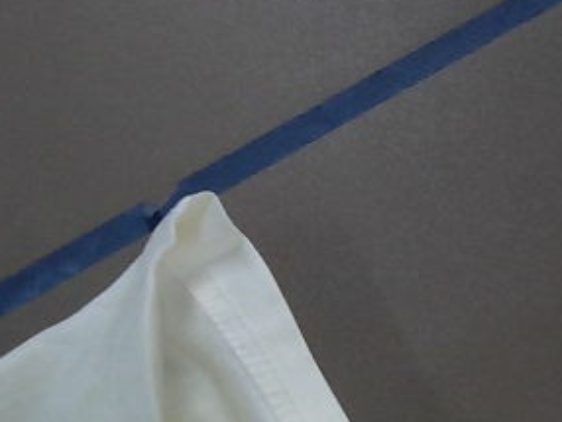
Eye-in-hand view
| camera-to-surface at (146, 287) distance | 23.5 cm |
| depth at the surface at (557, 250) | 23.5 cm |
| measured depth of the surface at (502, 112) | 25.5 cm |
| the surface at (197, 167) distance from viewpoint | 26.6 cm |
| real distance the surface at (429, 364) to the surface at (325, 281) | 3.6 cm |
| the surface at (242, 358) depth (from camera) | 22.3 cm |
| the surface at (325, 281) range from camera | 24.3 cm |
